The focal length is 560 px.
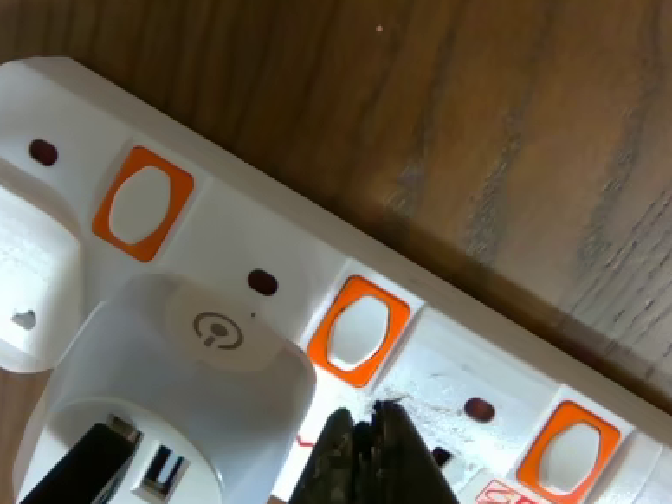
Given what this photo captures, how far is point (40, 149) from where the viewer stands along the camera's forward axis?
12.1cm

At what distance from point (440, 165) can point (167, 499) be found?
0.087m

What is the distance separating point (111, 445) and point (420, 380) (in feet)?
0.201

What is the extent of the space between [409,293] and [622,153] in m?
0.054

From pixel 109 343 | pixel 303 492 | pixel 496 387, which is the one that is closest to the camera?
pixel 303 492

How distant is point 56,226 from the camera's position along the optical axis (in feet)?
0.398

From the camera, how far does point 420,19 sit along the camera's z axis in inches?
4.56

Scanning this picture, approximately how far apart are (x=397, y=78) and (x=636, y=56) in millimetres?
48

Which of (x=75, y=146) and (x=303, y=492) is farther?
(x=75, y=146)

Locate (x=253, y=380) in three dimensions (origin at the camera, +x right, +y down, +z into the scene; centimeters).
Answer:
(-1.4, 2.2, 9.8)

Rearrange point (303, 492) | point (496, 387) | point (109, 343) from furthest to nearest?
point (496, 387)
point (109, 343)
point (303, 492)

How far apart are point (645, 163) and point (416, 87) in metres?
0.051

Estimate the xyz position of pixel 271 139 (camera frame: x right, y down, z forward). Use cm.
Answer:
(-1.5, -2.6, 13.2)

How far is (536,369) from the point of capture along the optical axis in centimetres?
12.0

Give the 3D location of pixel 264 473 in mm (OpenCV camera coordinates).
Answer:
(-13, 40, 101)

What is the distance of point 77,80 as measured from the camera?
0.413ft

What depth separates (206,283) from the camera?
12.1 centimetres

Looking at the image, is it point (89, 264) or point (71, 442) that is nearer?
point (71, 442)

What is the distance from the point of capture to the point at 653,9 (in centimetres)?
10.5

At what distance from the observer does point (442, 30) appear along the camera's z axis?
0.115 metres

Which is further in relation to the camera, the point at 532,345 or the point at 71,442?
the point at 532,345

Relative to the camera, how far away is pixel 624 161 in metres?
0.117

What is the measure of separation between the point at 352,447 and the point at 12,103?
102 mm
